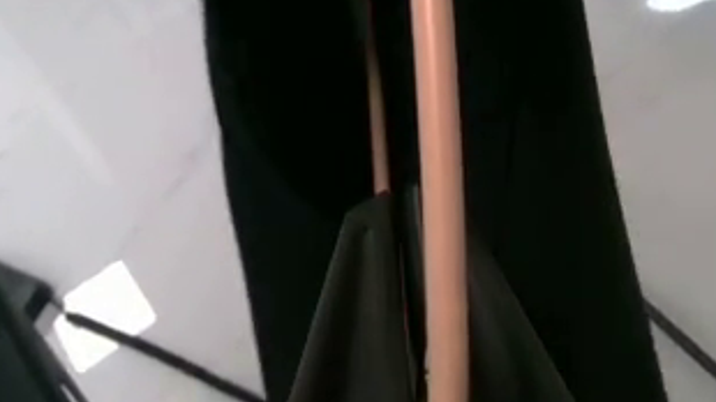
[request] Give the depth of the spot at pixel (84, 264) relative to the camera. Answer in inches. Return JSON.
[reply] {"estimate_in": 54.3}
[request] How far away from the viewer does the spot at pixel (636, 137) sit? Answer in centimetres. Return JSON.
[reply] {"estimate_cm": 133.7}
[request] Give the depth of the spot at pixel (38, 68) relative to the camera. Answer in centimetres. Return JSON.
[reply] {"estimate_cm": 167.5}
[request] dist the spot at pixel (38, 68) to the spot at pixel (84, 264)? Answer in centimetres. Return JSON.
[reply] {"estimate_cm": 55.4}
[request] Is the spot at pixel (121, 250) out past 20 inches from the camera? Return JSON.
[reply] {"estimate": true}
